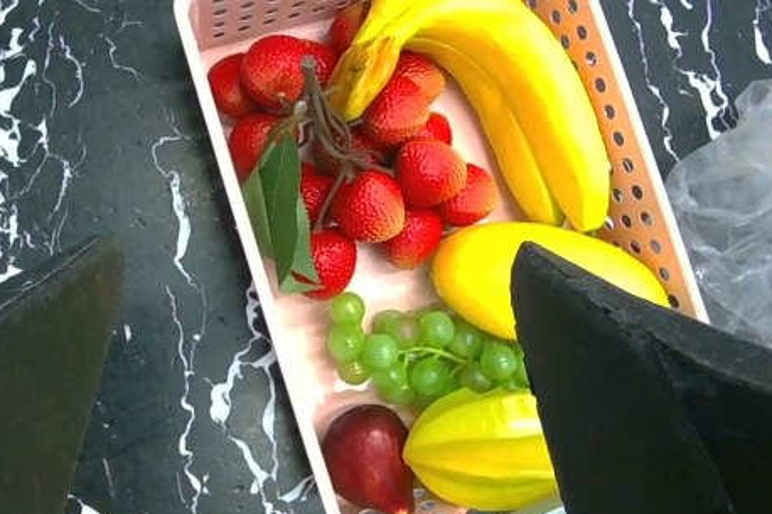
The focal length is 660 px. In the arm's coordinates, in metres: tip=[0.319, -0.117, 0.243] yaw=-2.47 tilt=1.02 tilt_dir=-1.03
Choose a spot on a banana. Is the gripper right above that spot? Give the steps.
Banana: at (521, 171)
Where the gripper would land: (248, 253)
Error right in the picture: about 0.160 m
Error up in the picture: about 0.048 m
Picture right, in the arm's axes = (cos(yaw), sin(yaw)) = (cos(-2.47), sin(-2.47)) = (-0.783, -0.622)
Picture up, in the arm's axes = (-sin(yaw), cos(yaw)) = (0.622, -0.783)
Move = error right * picture right + error up * picture up = 0.160 * (-0.783, -0.622) + 0.048 * (0.622, -0.783) = (-0.095, -0.137) m
Target = tip + move = (0.319, -0.117) + (-0.095, -0.137) = (0.224, -0.254) m
Distance to move = sqrt((-0.095)^2 + (-0.137)^2) = 0.167 m
Lined up (within 0.02 m)? 0.167 >= 0.02, so no
